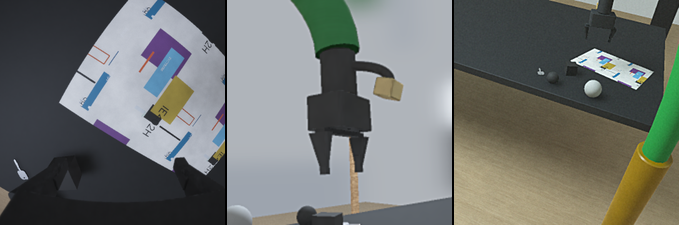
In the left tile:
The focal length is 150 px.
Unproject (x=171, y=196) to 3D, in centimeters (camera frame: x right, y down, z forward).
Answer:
(11.7, 17.1, 25.2)

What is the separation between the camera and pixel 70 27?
18.0cm

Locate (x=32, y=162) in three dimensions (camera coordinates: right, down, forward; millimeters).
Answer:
(-150, 92, 242)

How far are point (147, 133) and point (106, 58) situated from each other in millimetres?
123

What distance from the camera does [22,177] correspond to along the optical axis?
9.89 inches

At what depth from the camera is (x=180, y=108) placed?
204 mm

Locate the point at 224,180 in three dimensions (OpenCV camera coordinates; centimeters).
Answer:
(24.8, 15.3, 24.2)

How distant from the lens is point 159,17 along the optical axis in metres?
0.171

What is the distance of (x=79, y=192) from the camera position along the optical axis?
0.838 feet

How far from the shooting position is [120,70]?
19.5cm

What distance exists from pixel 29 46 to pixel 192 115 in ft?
0.890

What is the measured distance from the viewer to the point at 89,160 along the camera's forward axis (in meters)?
0.234

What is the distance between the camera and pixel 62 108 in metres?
0.212

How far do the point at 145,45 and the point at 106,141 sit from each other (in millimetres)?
149

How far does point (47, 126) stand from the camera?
0.221 m
